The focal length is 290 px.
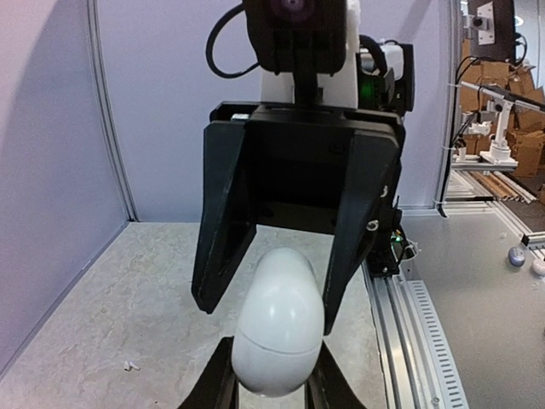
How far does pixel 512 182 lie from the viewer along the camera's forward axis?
264.0 centimetres

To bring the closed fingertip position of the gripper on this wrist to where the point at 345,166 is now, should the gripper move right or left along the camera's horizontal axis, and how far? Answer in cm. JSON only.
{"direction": "right", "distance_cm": 3.4}

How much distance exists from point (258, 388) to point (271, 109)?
0.12 metres

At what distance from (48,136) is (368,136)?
0.77 metres

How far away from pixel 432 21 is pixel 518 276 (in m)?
0.68

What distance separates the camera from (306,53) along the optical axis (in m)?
0.10

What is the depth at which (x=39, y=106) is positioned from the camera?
53.0cm

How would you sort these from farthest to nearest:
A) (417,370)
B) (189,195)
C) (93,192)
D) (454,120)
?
(189,195), (93,192), (454,120), (417,370)

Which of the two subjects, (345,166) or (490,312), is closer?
(345,166)

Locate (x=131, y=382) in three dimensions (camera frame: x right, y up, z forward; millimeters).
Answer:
(-233, -305, 385)

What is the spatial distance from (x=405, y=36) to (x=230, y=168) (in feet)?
2.45

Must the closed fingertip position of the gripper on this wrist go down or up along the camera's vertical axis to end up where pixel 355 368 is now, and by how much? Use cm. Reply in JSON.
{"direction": "down", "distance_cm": 21.5}

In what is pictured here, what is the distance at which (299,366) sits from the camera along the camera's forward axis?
0.07 m

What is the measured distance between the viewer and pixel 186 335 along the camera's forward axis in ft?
1.59

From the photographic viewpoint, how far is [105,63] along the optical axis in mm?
735

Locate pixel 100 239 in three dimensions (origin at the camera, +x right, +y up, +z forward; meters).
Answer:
(-0.521, -0.118, 0.787)

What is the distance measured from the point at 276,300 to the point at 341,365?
0.42 meters

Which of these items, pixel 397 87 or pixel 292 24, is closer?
pixel 292 24

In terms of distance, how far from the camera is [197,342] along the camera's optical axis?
0.47 m

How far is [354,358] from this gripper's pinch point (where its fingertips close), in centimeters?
40.8

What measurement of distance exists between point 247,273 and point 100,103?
68.4 centimetres

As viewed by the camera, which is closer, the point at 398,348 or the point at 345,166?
the point at 345,166

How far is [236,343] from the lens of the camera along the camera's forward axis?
71 millimetres

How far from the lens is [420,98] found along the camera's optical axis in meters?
0.69

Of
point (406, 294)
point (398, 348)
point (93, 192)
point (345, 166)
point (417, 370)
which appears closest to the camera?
point (345, 166)

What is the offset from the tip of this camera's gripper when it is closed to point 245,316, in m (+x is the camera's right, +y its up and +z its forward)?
(-0.007, 0.021, -0.018)

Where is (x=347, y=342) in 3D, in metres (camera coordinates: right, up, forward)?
(0.133, -0.243, 0.446)
